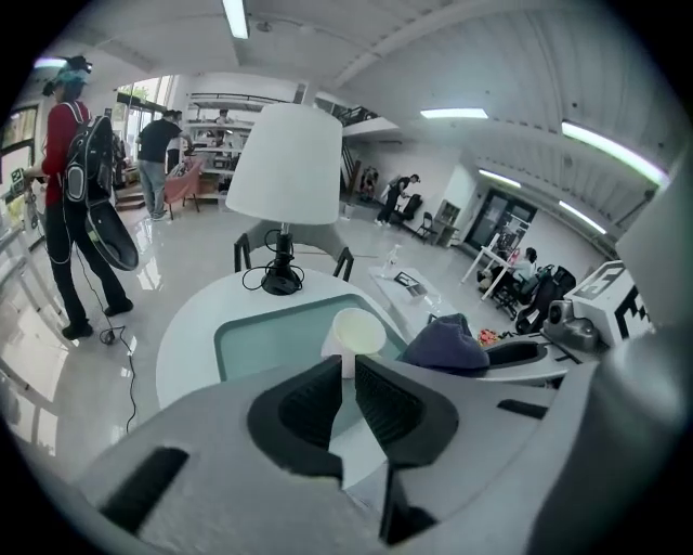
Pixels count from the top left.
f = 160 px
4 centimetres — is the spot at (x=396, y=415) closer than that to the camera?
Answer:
No.
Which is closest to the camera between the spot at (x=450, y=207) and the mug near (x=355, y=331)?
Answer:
The mug near (x=355, y=331).
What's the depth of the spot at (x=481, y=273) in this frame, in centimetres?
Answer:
271.1 centimetres.
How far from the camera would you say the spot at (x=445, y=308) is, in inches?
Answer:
37.8 inches.
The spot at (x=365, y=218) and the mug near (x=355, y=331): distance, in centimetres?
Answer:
426.8 centimetres.
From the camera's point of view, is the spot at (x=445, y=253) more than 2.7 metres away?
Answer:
Yes.
